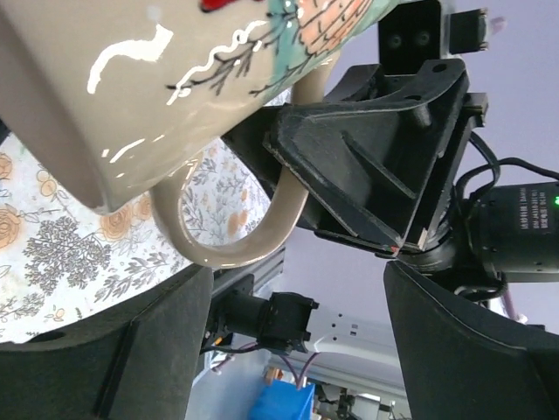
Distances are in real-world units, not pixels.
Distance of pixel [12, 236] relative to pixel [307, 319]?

15.4 in

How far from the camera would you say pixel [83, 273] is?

12.8 in

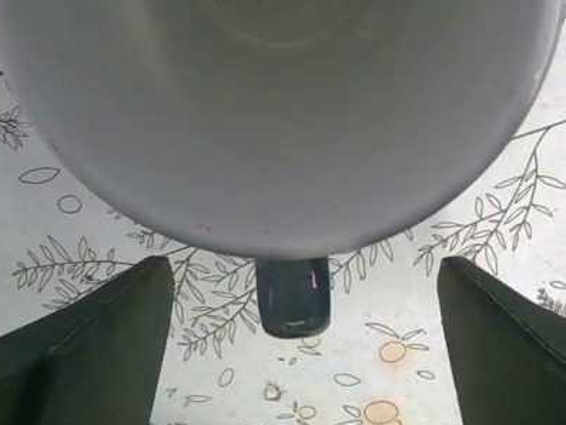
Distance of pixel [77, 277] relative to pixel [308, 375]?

3.1 in

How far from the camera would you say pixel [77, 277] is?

7.3 in

